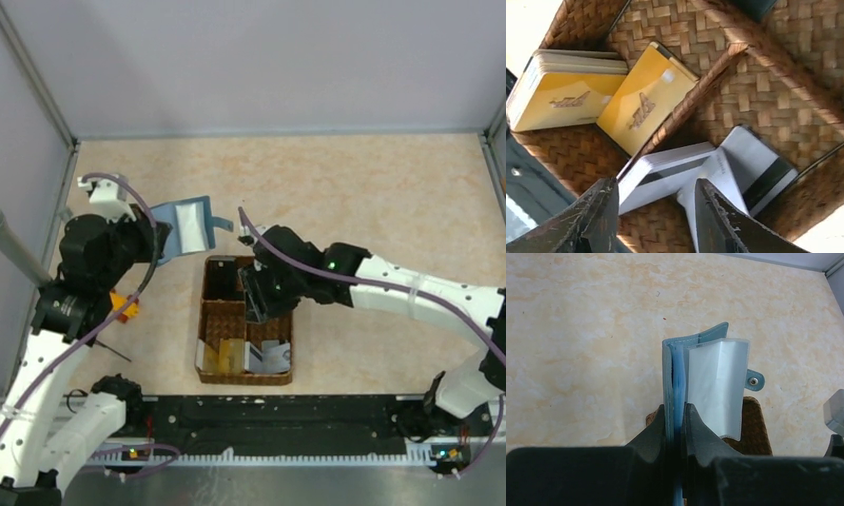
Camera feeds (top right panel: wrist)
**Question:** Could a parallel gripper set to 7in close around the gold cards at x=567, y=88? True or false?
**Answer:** True

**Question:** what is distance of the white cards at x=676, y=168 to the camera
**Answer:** 9.8in

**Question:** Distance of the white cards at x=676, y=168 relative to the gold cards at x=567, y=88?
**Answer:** 3.7in

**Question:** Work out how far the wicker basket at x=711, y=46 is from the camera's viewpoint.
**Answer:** 10.4in

